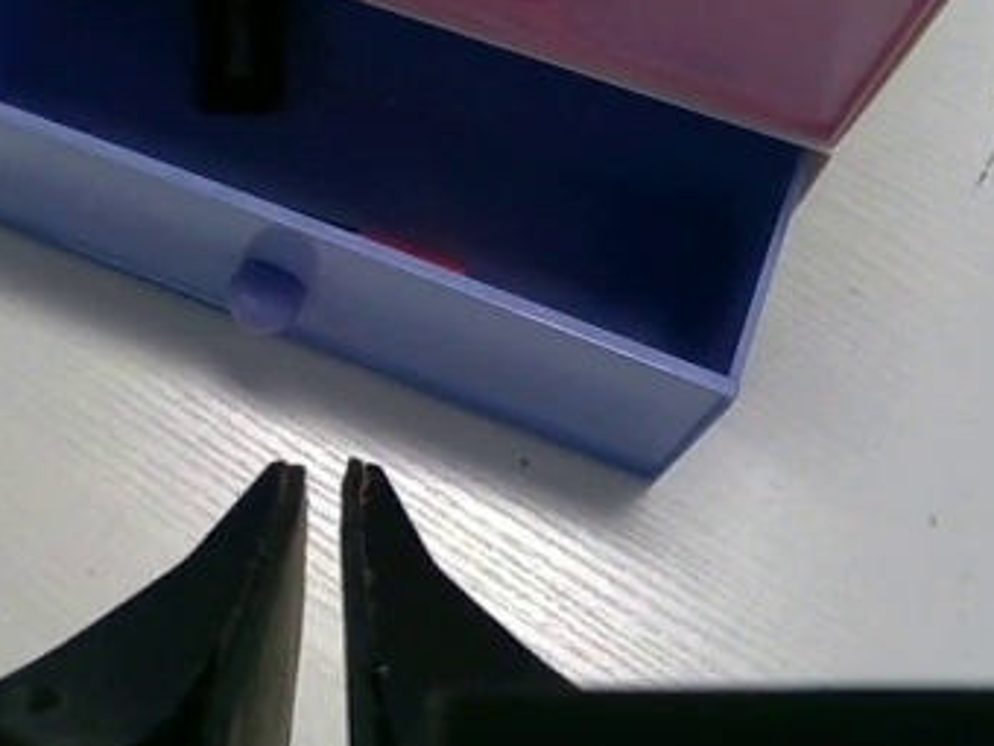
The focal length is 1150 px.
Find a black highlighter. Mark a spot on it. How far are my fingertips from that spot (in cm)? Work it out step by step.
Where the fingertips would meet: pixel (323, 490), depth: about 14.9 cm
Black highlighter: pixel (241, 39), depth: about 33.9 cm
Forward = object depth - fingertip depth = 33.9 - 14.9 = 19.0 cm
Right of the fingertips: about -3.2 cm
Down from the fingertips: about -11.2 cm
Straight-line distance = sqrt(forward^2 + right^2 + down^2) = sqrt(19.0^2 + (-3.2)^2 + (-11.2)^2) = 22.3 cm
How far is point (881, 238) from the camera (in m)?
0.338
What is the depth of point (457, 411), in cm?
31.9
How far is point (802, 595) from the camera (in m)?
0.300
